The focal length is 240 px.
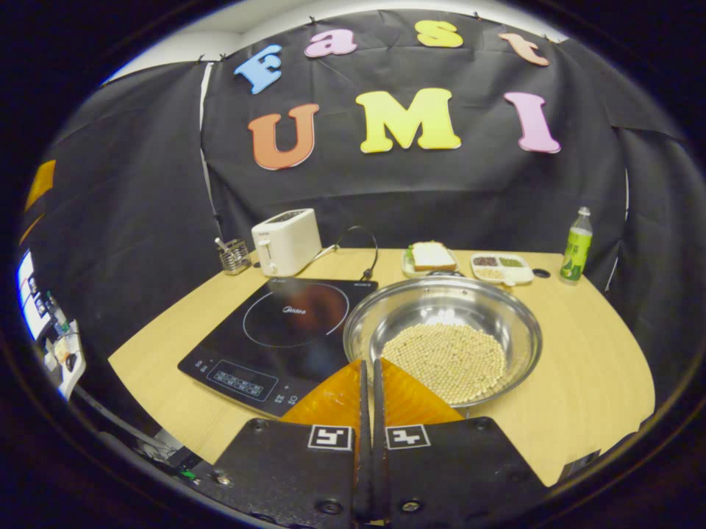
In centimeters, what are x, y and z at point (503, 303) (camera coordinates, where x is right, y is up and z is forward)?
(24.2, -7.0, 32.2)

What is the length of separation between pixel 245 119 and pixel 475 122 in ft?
2.859

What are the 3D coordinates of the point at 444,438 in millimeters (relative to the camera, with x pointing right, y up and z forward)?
(30, -68, 55)

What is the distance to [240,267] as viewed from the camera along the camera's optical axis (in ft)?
2.324

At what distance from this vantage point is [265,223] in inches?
25.87

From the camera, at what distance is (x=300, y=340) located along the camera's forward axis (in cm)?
34.1

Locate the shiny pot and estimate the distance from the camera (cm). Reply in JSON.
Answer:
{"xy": [443, 339], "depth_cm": 33.7}

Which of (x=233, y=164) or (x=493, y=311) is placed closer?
(x=493, y=311)

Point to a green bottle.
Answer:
(576, 255)

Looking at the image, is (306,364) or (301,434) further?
(306,364)

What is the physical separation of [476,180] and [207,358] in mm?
921

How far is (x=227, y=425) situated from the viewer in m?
0.225

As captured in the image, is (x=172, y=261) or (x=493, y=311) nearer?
(x=493, y=311)

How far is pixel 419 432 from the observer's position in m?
0.061

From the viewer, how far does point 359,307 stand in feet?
1.190

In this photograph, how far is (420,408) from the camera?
86 millimetres

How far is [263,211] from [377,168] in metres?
0.491

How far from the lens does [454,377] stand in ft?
0.878

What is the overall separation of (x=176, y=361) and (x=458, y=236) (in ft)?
3.088
